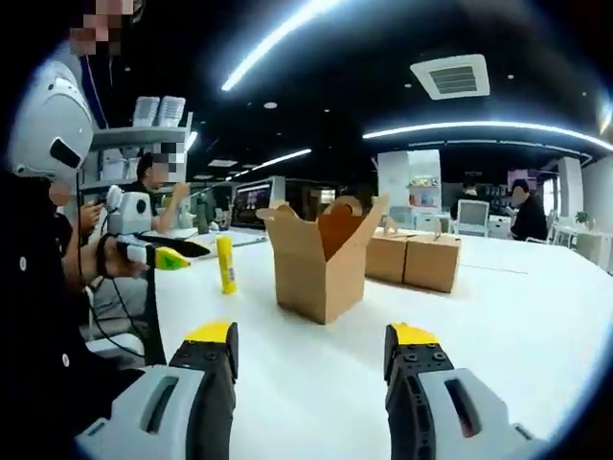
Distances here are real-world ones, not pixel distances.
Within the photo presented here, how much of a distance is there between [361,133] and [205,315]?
14.656 feet

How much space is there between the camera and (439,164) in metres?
3.269

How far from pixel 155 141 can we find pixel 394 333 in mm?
2812

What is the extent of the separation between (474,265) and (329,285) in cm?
42.4

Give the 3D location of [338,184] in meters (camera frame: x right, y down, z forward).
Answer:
(0.744, -1.274, 5.364)

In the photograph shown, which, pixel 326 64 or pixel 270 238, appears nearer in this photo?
pixel 270 238

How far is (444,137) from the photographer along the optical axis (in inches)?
143.30

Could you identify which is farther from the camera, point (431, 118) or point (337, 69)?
point (431, 118)

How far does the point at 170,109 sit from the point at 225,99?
3.841 ft

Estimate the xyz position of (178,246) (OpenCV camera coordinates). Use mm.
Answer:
(-210, 24, 271)

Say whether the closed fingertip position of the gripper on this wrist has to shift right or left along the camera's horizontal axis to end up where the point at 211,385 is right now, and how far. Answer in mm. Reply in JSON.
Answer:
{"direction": "left", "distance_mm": 46}

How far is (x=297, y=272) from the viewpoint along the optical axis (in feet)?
0.800

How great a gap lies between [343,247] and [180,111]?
8.435ft

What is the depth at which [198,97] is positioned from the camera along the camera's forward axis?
228.5 cm

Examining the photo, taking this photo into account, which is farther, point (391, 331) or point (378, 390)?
point (378, 390)

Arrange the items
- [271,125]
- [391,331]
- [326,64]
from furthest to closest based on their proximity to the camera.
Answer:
1. [271,125]
2. [326,64]
3. [391,331]

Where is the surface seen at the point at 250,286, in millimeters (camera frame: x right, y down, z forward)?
(-113, 102, 356)

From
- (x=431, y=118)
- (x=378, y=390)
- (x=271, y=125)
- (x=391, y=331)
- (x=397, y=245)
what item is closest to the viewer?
(x=391, y=331)

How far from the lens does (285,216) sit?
22.5cm

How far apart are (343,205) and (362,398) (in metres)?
0.264

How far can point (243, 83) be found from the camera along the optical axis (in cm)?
215.3

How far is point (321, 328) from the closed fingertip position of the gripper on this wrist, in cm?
11.6

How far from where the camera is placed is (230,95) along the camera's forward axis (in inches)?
94.83

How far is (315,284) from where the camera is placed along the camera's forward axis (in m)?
0.229

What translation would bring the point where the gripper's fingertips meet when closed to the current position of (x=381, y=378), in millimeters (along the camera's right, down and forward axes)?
(50, 73, 7)

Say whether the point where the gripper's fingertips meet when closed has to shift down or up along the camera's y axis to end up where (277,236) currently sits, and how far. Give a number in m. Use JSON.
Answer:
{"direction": "up", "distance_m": 0.049}

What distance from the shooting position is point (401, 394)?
0.052 metres
